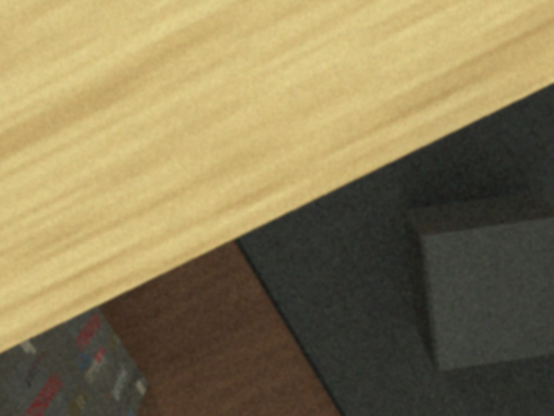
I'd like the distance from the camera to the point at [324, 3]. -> approx. 26.8 centimeters
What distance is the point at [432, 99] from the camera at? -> approx. 27.3 centimeters
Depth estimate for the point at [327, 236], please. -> approx. 28.2 centimeters
